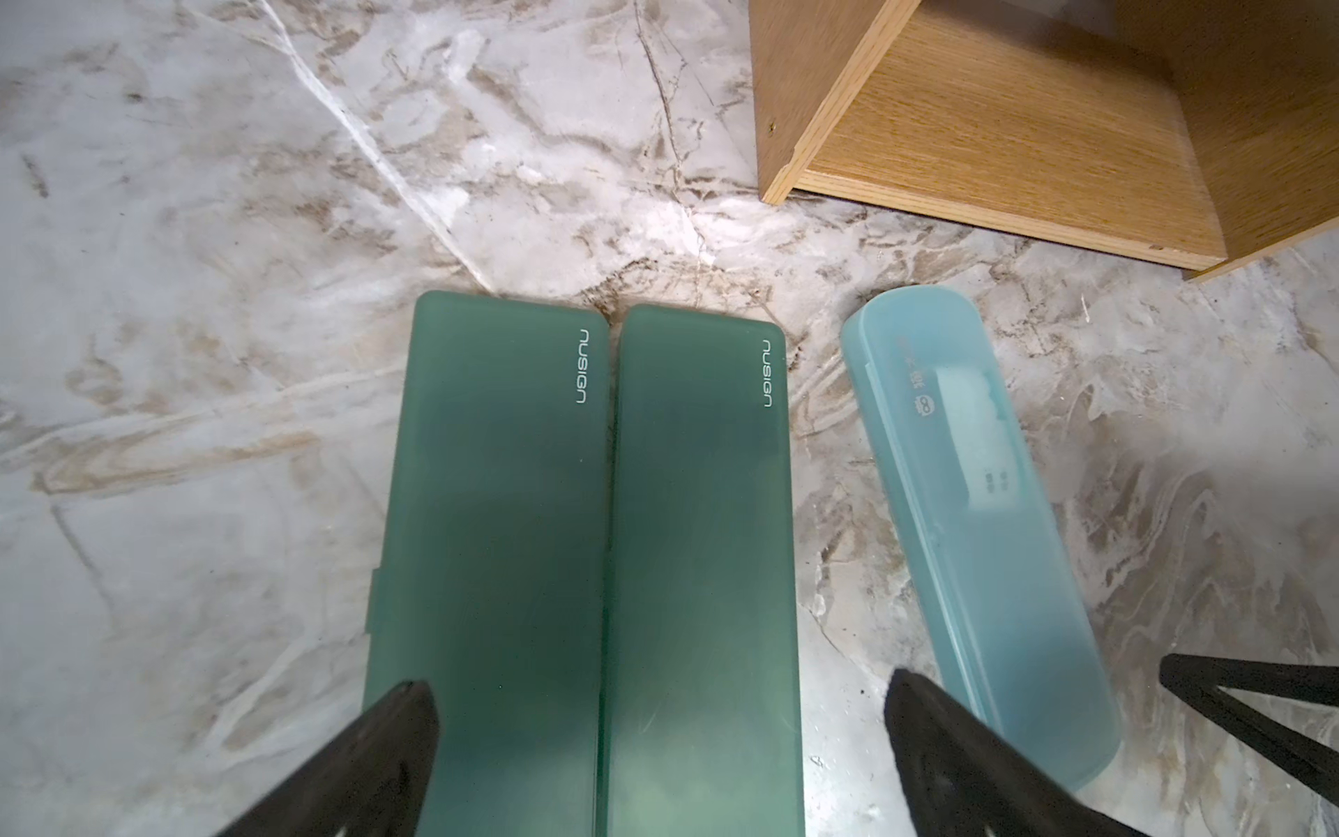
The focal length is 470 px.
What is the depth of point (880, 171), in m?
0.23
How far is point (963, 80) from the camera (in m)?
0.26
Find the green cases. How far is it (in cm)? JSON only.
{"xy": [492, 507], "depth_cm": 15.2}
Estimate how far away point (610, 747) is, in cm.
14.7
